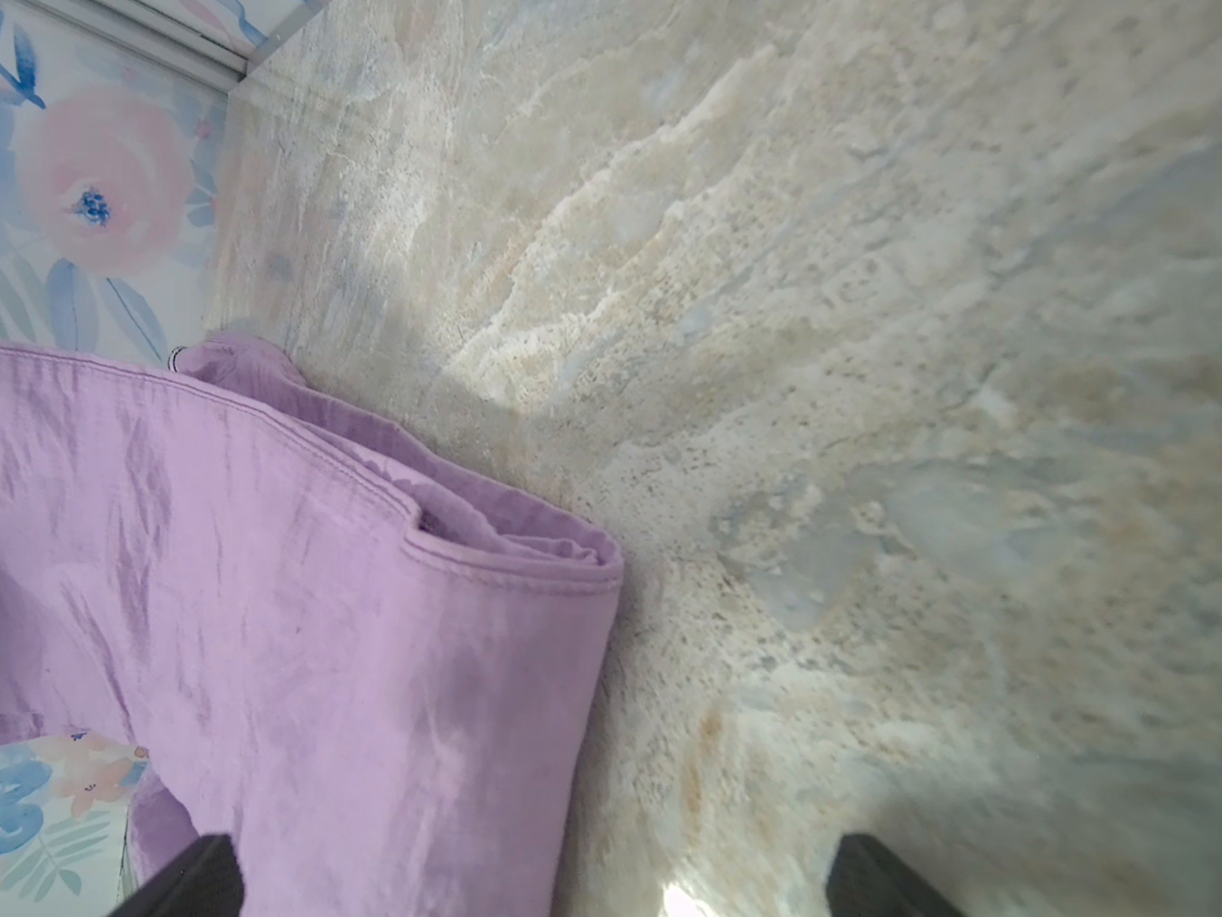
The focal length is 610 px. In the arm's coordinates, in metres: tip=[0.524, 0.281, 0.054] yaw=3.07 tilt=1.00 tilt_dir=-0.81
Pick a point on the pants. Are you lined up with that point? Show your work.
Pants: at (183, 542)
Where the gripper would land if lowered vertically: (700, 815)
Offset right in the picture ≈ -0.218 m
Offset up in the picture ≈ 0.063 m
Picture right, in the arm's axes = (cos(yaw), sin(yaw)) = (cos(3.07), sin(3.07)) = (-0.997, 0.072)
Picture up, in the arm's axes = (-sin(yaw), cos(yaw)) = (-0.072, -0.997)
Move = offset right * picture right + offset up * picture up = -0.218 * (-0.997, 0.072) + 0.063 * (-0.072, -0.997) = (0.213, -0.079) m
New position = tip + move = (0.524, 0.281) + (0.213, -0.079) = (0.737, 0.202) m
Distance to move = sqrt(0.213^2 + (-0.079)^2) = 0.227 m
Lined up (within 0.02 m)? 0.227 >= 0.02, so no
